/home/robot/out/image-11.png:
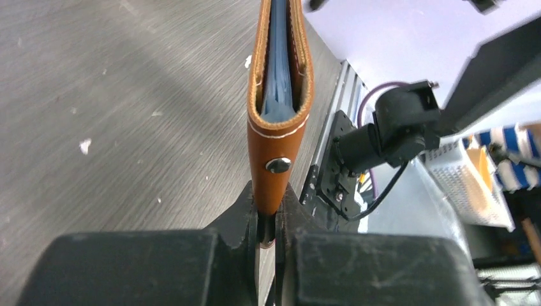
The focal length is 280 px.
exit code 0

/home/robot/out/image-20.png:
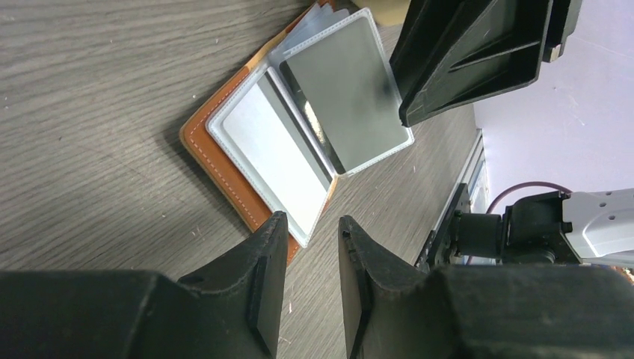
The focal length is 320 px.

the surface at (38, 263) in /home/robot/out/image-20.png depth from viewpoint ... 10.4 cm.
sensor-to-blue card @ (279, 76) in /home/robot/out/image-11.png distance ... 6.8 cm.
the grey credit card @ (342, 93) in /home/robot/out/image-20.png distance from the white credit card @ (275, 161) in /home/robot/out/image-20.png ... 5.4 cm.
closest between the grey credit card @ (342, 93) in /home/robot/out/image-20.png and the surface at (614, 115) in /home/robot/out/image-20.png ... The grey credit card @ (342, 93) in /home/robot/out/image-20.png.
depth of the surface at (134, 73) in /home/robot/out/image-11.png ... 23.8 cm.
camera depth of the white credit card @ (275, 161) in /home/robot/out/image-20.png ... 17.5 cm.
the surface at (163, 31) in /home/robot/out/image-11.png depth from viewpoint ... 28.1 cm.
